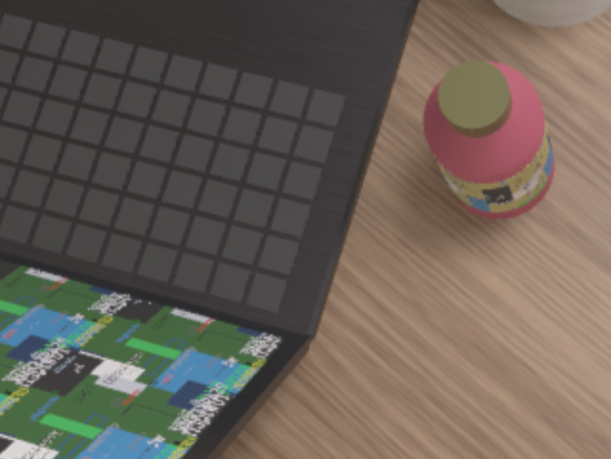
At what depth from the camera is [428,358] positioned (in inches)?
29.05

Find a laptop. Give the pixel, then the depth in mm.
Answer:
(48,196), 786 mm

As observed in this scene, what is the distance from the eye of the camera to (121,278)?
2.520 feet

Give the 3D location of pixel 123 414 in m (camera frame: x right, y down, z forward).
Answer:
(-0.075, 0.076, 0.658)

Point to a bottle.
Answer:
(489,138)

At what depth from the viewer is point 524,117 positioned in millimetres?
662

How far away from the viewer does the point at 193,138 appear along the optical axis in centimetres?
77.6

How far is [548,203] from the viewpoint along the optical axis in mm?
742

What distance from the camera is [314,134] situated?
76.2 centimetres

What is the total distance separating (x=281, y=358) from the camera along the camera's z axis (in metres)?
0.718

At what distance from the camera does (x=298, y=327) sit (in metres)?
0.743
